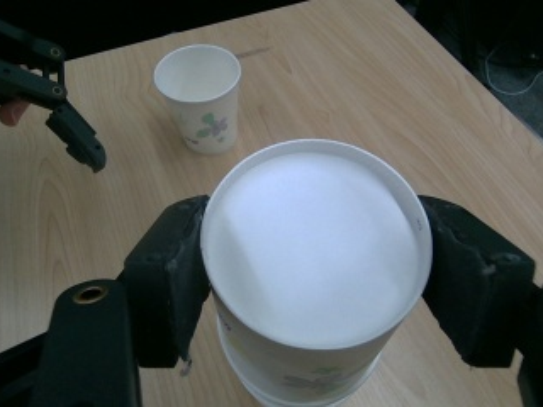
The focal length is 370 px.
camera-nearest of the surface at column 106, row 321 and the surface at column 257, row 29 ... surface at column 106, row 321
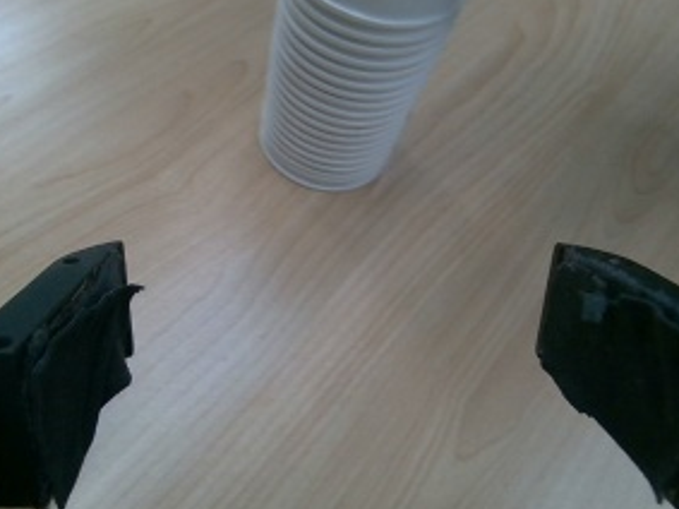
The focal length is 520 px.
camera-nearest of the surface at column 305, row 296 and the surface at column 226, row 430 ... surface at column 226, row 430
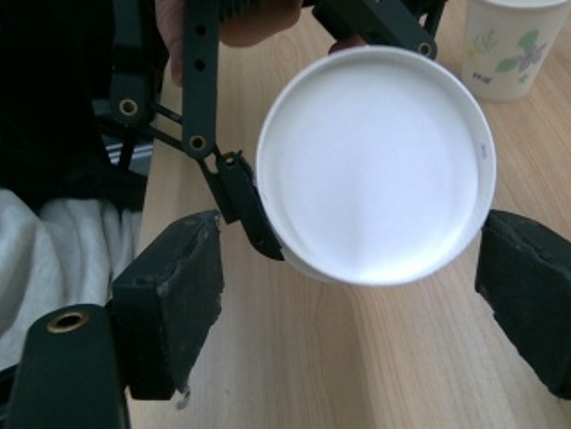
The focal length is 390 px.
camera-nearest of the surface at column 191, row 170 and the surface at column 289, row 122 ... surface at column 289, row 122
